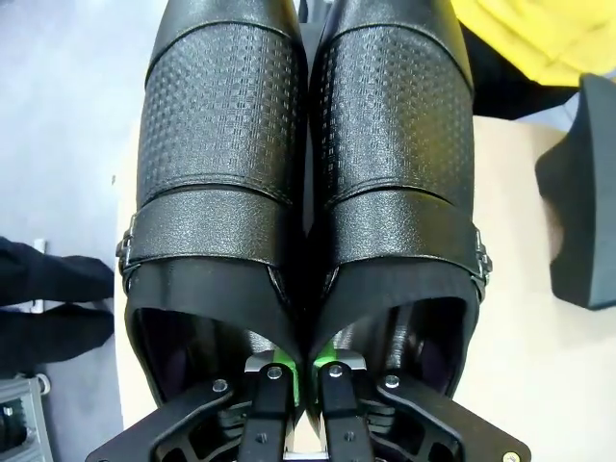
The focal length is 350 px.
Quick one: depth of pixel (544,292)?
[1] 33.2 cm [2] 20.6 cm
Answer: 1
Find the distance between pixel (377,269) and the camera.
[1] 10.5 cm [2] 6.3 cm
Answer: 1
closer to camera: pixel (599,141) or pixel (159,373)?
[1] pixel (599,141) [2] pixel (159,373)
Answer: 2
Depth of pixel (56,210) from the viewer?
[1] 124.3 cm [2] 57.9 cm
Answer: 1
Depth to pixel (413,185), please.
[1] 11.2 cm [2] 18.4 cm
Answer: 1
